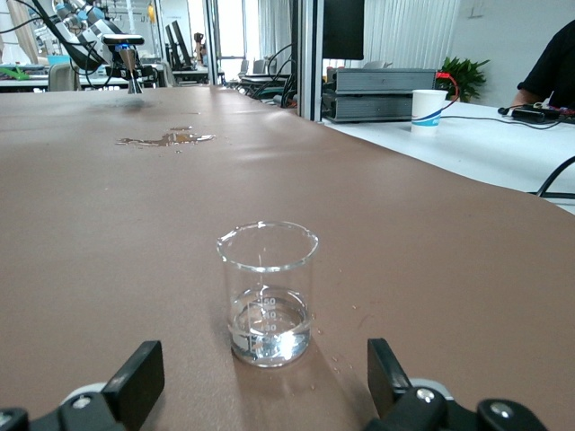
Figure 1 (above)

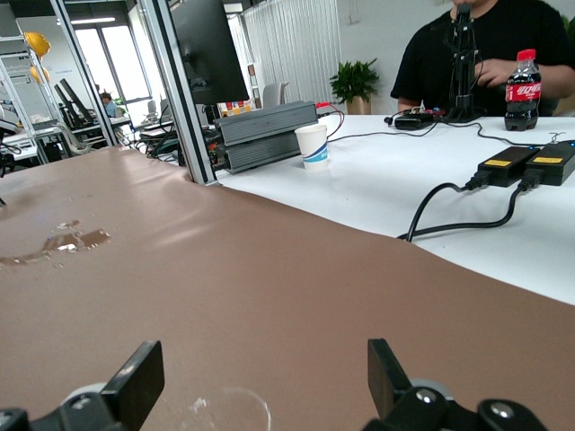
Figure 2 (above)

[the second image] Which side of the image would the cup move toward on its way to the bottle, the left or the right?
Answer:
Right.
